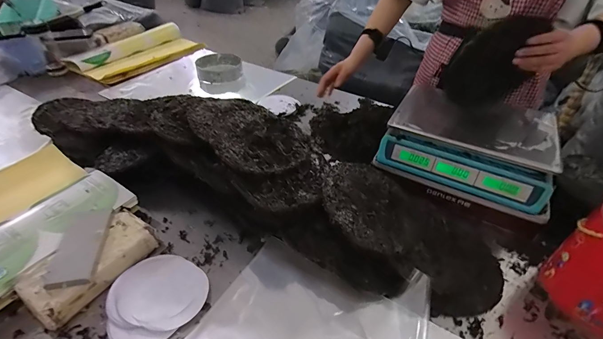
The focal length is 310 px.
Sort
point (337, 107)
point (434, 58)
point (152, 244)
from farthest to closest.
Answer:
point (337, 107), point (434, 58), point (152, 244)

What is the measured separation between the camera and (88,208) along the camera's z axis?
0.634 meters

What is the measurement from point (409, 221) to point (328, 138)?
1.268 feet

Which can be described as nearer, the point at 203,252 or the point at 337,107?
the point at 203,252

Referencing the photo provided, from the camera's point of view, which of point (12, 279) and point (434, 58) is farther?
point (434, 58)

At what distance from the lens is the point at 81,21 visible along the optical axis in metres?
1.453

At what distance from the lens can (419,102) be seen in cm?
92.6

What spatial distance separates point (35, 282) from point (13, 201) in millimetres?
366

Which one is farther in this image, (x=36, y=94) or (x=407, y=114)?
(x=36, y=94)

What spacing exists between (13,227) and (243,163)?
455 mm

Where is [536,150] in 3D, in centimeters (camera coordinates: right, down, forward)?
(45.9, -3.6, 61.4)

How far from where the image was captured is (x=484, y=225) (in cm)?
67.9

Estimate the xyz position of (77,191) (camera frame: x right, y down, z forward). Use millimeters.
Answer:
(-472, 47, 663)

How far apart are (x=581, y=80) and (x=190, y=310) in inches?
57.14

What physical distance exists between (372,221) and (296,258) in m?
0.185

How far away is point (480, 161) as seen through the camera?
0.625 meters

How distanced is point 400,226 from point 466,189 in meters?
0.193

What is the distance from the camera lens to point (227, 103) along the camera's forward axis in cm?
73.4

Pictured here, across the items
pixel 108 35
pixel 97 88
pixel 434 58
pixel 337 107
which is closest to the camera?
pixel 434 58

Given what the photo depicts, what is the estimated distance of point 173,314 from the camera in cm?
51.5

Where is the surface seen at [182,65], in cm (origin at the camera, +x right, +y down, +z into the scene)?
(-47.4, -41.5, 125.7)

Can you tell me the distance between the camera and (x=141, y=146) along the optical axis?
73.0 centimetres

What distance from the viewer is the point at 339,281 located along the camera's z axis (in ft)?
1.988
